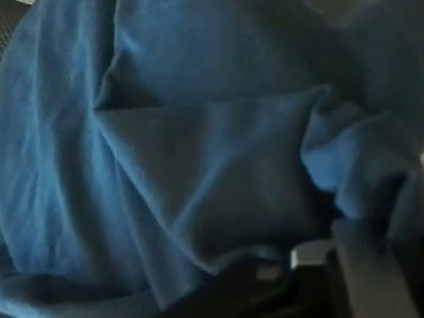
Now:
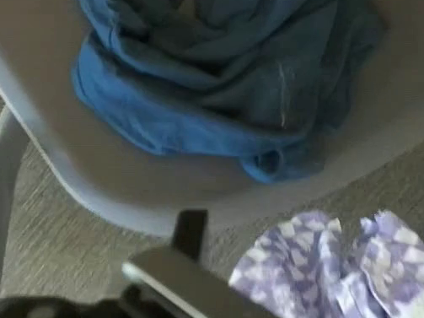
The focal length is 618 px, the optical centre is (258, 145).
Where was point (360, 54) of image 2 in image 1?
out of view
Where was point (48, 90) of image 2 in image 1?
out of view
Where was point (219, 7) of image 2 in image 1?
out of view
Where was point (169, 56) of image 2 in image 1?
out of view
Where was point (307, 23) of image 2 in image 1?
out of view
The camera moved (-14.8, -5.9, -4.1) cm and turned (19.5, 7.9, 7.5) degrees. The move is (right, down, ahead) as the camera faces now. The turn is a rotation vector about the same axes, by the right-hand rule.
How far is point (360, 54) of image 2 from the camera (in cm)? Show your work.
Match in image 1: out of view, so can't triangulate
Estimated depth: about 58.2 cm
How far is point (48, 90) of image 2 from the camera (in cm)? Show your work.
Match in image 1: out of view, so can't triangulate
Estimated depth: about 56.7 cm
